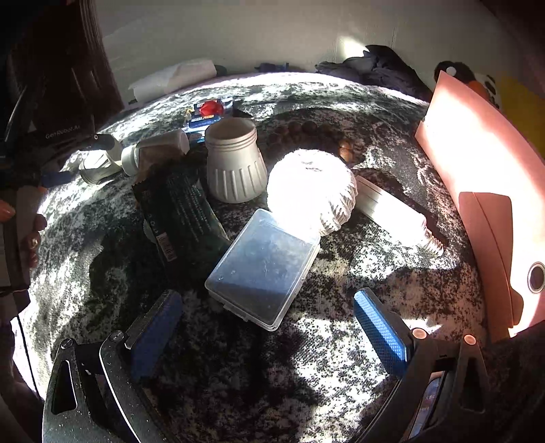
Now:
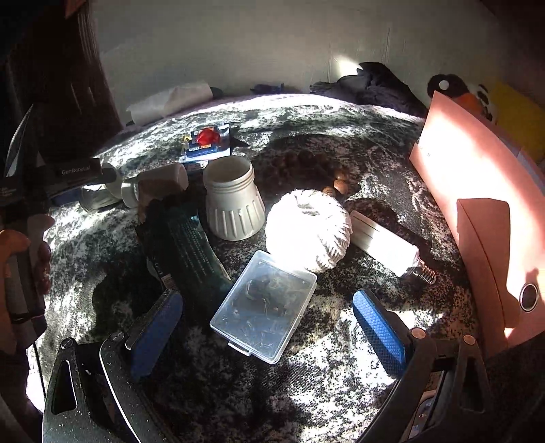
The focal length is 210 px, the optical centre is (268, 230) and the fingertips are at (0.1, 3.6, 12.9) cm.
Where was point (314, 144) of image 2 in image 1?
[318, 117]
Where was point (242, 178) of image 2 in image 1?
[244, 137]
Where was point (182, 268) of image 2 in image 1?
[178, 228]
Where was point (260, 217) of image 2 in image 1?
[262, 180]
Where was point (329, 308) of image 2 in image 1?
[333, 273]
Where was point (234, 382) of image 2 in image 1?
[229, 351]
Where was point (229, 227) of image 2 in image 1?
[229, 188]
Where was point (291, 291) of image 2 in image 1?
[293, 253]
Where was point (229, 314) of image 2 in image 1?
[225, 274]
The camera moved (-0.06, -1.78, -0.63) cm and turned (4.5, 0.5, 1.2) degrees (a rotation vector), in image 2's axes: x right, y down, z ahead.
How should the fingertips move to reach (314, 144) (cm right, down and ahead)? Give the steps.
Match in image 1: (318, 117)
Lens distortion: too large to triangulate
Depth ≈ 27.2 cm
Right of the camera ≈ 6.5 cm
Down from the camera ≈ -12.1 cm
Offset = (right, down, depth) - fingertips = (6.5, -12.1, 27.2) - (0.1, 3.6, 12.9) = (6.4, -15.7, 14.3) cm
Is that point where the fingertips would close? no
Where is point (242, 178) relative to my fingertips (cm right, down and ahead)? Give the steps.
Match in image 1: (244, 137)
Lens distortion: too large to triangulate
Depth ≈ 15.4 cm
Right of the camera = (x - centre x) * depth / focal length = (242 - 268) * 15.4 / 210 = -1.9 cm
Down from the camera = (y - centre y) * depth / focal length = (178 - 230) * 15.4 / 210 = -3.8 cm
Offset = (right, down, depth) - fingertips = (-1.9, -3.8, 15.4) - (0.1, 3.6, 12.9) = (-2.0, -7.4, 2.5) cm
Is that point where the fingertips would close? no
